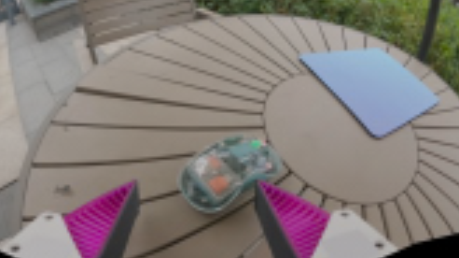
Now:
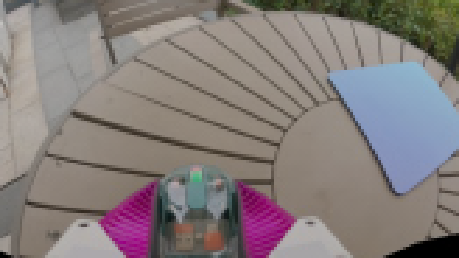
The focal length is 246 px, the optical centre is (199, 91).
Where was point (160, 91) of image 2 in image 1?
[156, 69]
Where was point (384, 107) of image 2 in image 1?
[351, 78]
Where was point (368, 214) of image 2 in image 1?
[351, 151]
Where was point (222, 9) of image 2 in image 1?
[200, 17]
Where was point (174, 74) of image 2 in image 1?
[167, 58]
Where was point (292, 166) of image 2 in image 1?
[277, 117]
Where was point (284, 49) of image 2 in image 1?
[259, 39]
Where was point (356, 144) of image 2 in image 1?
[329, 102]
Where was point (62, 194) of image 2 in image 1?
[70, 152]
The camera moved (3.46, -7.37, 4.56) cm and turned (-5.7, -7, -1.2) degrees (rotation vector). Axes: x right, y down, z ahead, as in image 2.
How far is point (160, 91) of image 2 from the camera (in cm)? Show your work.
In image 1: (156, 69)
Lens distortion: small
With the camera's turn undone = (156, 69) rotated by (5.7, 7, 1.2) degrees = (187, 44)
Disparity in y = 44 - 91 = -47 px
Pixels from centre = 44 - 91 = -47 px
Depth = (focal length * move down - pixels from centre * move ahead) / disparity = (246 * (-7.37) - (-47) * 4.56) / (-47) = (-1813.02 - (-214.32)) / (-47) = -1598.7 / (-47) = 34.0 cm
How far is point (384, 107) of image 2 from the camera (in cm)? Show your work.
In image 1: (351, 78)
Lens distortion: too large to triangulate
Depth: about 27.4 cm
